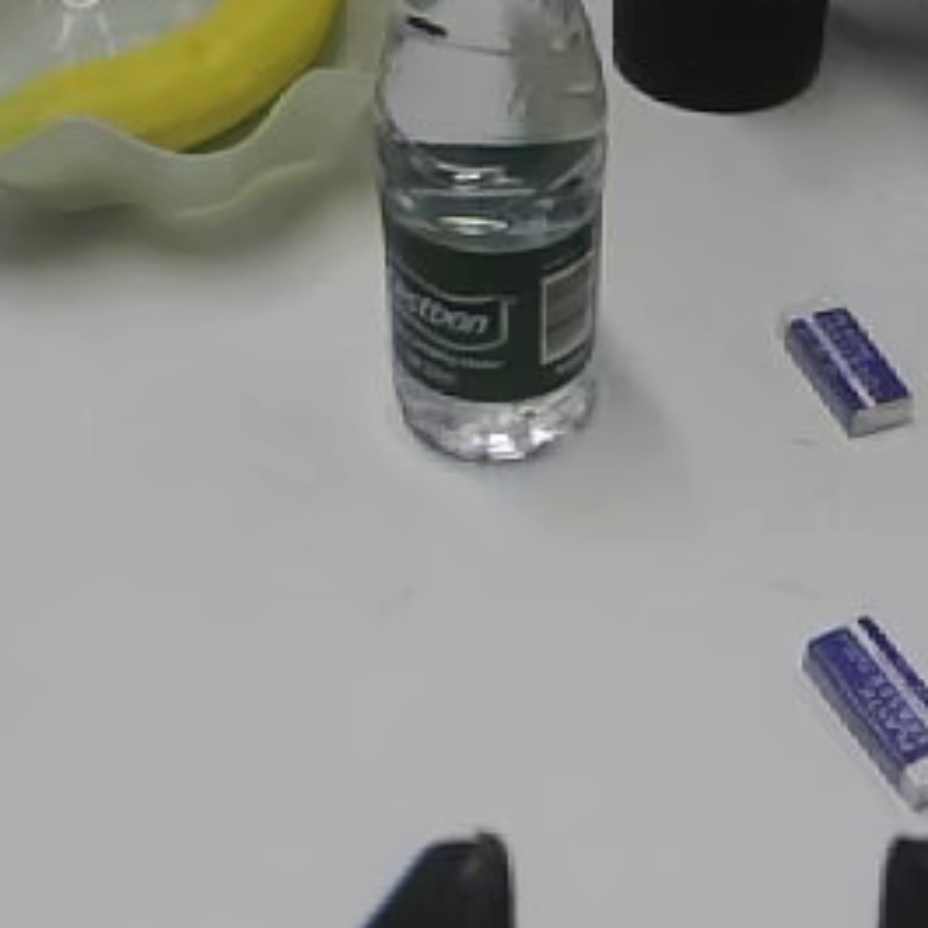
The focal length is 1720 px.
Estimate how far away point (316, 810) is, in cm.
40.7
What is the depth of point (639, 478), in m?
0.487
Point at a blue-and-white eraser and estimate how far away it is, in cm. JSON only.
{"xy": [919, 747], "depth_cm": 41.7}
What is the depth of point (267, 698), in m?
0.427
